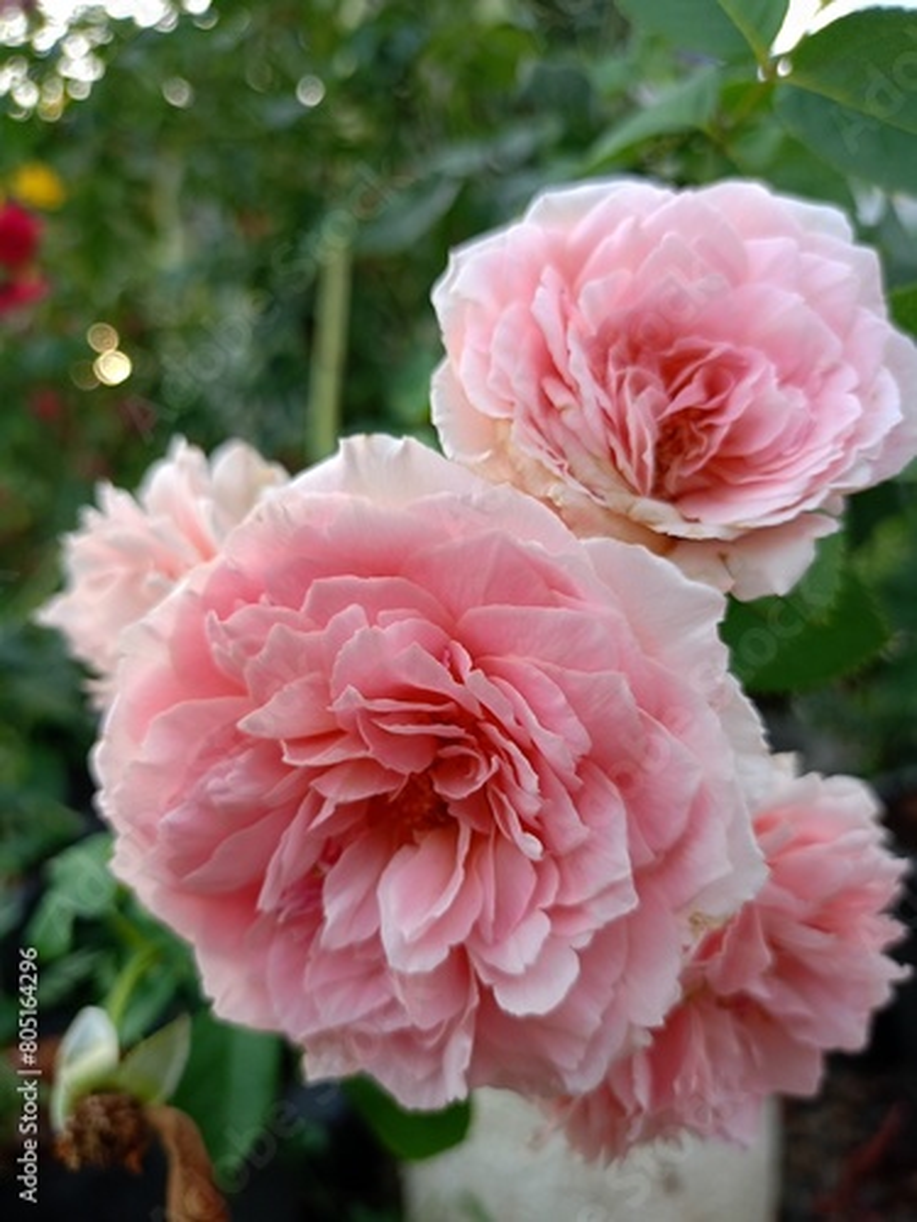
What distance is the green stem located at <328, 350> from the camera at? 18.4 in
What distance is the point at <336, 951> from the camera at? 10.0 in
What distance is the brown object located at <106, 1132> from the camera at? 12.2 in
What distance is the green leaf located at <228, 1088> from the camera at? 13.4 in
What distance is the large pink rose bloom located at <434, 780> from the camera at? 10.1 in
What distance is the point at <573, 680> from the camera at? 9.5 in
